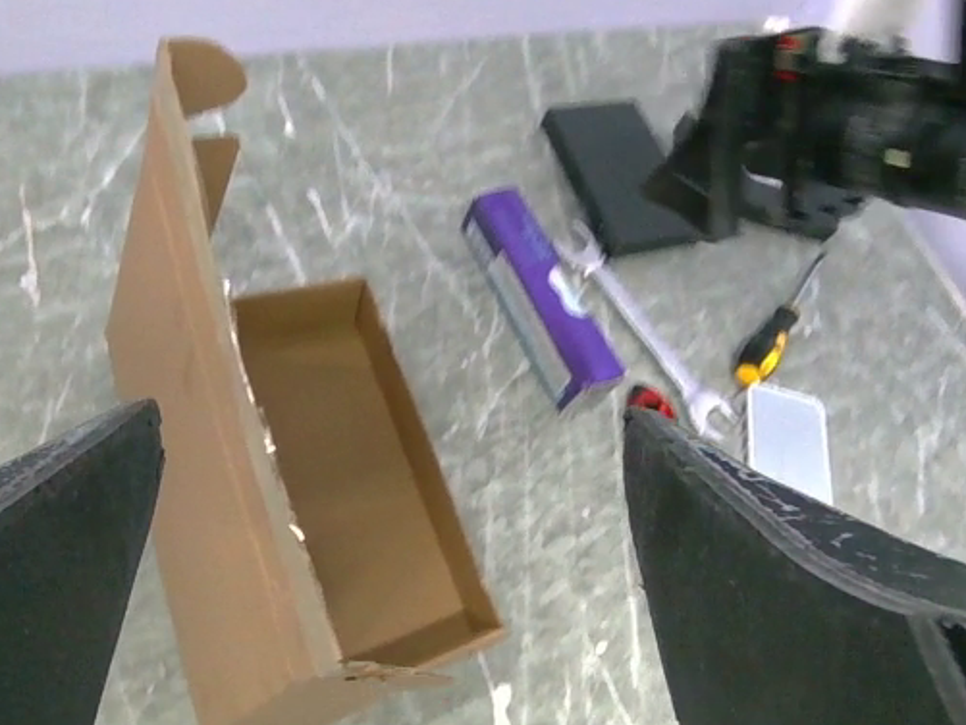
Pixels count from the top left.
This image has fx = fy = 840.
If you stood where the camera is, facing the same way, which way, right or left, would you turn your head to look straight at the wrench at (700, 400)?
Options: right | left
right
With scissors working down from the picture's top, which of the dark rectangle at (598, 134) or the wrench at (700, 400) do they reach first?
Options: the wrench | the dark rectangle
the dark rectangle
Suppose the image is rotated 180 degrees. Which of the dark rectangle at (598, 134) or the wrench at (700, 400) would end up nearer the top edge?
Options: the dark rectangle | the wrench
the wrench
